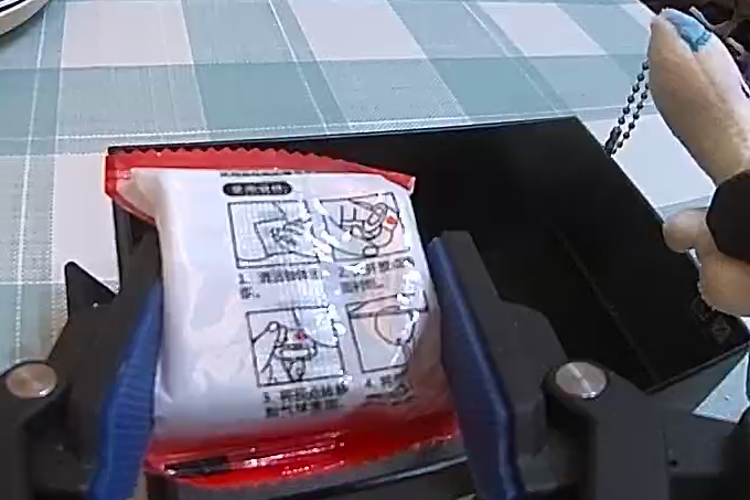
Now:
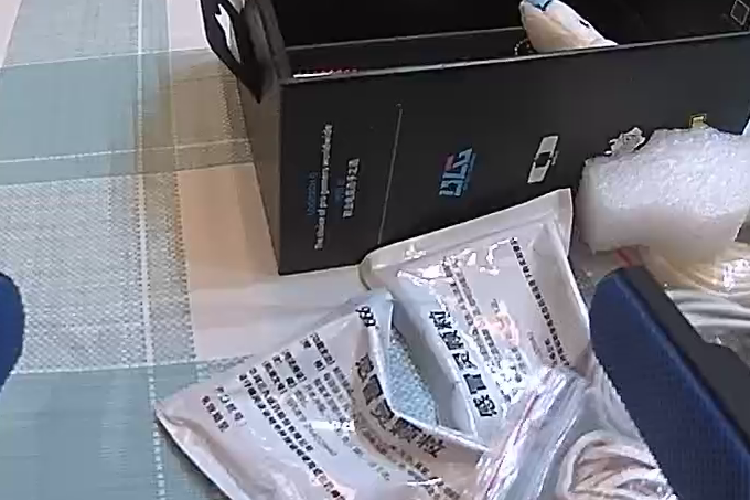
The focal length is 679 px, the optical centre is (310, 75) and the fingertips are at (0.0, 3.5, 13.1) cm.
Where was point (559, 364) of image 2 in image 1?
out of view
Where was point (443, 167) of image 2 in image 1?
out of view
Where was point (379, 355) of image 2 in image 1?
out of view
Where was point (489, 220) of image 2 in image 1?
out of view
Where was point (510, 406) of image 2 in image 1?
out of view
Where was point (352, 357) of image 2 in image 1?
out of view
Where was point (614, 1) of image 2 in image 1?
[562, 245]
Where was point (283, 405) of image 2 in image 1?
out of view
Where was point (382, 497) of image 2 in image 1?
out of view
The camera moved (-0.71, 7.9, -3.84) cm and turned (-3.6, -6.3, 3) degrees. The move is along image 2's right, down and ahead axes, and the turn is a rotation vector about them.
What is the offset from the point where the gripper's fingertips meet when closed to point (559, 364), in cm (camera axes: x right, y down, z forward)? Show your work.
Match in image 1: out of view, so can't triangulate
Estimated depth ≈ 16.4 cm
Right of the camera ≈ 6.8 cm
Down from the camera ≈ 7.9 cm
From the fingertips = (right, down, depth) - fingertips = (6.8, 7.9, 16.4) - (0.0, 3.5, 13.1) = (6.8, 4.4, 3.3) cm
Between the fingers? no
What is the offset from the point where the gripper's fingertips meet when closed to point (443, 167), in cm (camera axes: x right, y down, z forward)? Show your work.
Match in image 1: out of view, so can't triangulate
Estimated depth ≈ 18.5 cm
Right of the camera = (x - centre x) · depth / focal length = (443 - 310) · 18.5 / 679 = 3.6 cm
Down from the camera = (y - centre y) · depth / focal length = (167 - 75) · 18.5 / 679 = 2.5 cm
From the fingertips = (right, down, depth) - fingertips = (3.6, 2.5, 18.5) - (0.0, 3.5, 13.1) = (3.6, -1.0, 5.4) cm
Between the fingers? no
